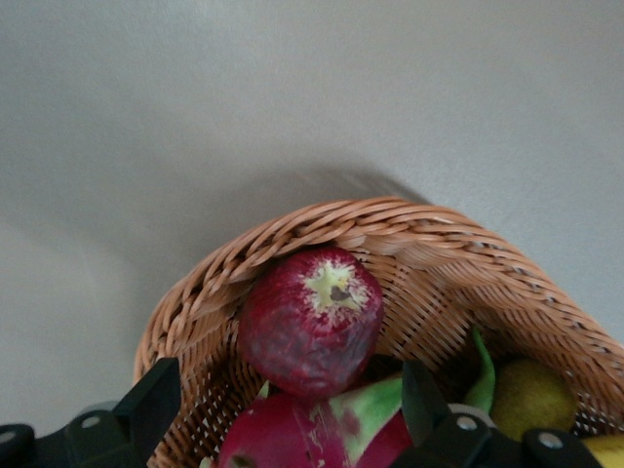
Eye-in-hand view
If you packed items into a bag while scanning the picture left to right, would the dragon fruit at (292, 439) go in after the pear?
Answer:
no
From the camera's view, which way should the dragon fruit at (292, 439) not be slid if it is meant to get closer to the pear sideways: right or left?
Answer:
left
